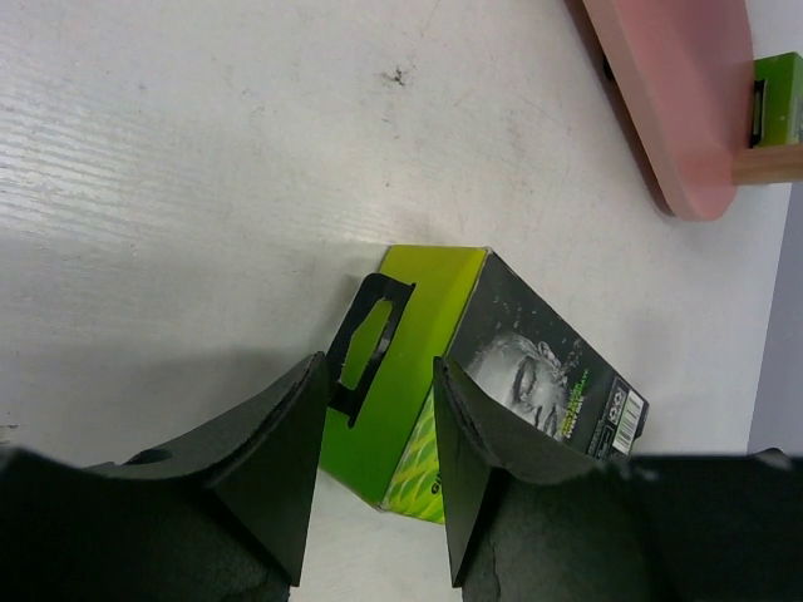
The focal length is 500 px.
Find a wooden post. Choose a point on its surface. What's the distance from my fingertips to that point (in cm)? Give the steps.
Where the fingertips would meet: pixel (382, 363), depth ≈ 14.9 cm
Wooden post: pixel (773, 163), depth ≈ 39.4 cm
Forward = object depth - fingertip depth = 39.4 - 14.9 = 24.5 cm
Right of the fingertips ≈ 30.8 cm
Down from the fingertips ≈ -13.3 cm
Distance = √(forward² + right² + down²) = √(24.5² + 30.8² + (-13.3)²) = 41.5 cm
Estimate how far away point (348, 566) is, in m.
0.221
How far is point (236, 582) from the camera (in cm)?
7.2
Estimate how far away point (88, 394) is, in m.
0.146
